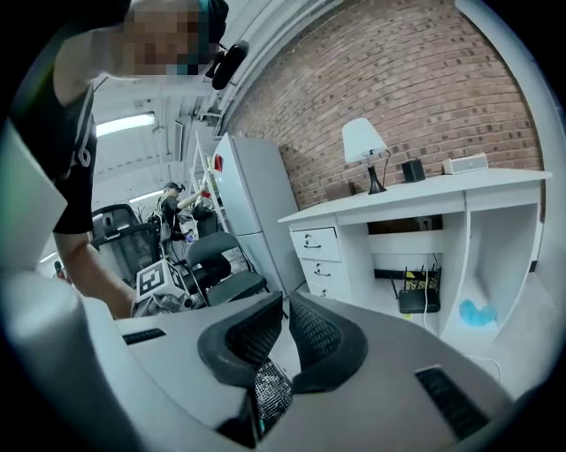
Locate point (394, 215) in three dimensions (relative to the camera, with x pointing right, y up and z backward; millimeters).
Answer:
(413, 45, -419)

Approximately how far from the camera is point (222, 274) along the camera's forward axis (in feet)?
3.94

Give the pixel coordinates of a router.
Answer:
(416, 300)

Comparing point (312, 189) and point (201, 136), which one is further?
point (201, 136)

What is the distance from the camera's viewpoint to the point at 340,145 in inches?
36.75

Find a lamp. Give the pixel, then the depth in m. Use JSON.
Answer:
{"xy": [364, 146], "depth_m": 0.489}

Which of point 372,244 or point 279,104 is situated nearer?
point 372,244

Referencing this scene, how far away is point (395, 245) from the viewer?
2.513ft

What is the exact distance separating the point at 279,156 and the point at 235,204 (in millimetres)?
663

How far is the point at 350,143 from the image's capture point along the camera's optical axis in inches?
21.32

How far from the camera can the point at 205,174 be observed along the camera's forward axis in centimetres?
132.7

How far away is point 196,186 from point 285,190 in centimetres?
174.5

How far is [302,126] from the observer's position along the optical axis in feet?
3.56

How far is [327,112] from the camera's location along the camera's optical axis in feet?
2.90

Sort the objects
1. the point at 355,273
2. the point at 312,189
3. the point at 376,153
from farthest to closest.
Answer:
the point at 312,189 → the point at 355,273 → the point at 376,153

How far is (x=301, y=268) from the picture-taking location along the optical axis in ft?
4.37

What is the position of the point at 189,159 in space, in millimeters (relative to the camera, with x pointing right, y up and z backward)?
(-2243, 1614, -2541)

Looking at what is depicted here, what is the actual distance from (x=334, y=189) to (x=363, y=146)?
0.50m

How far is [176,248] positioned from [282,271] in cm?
129.7
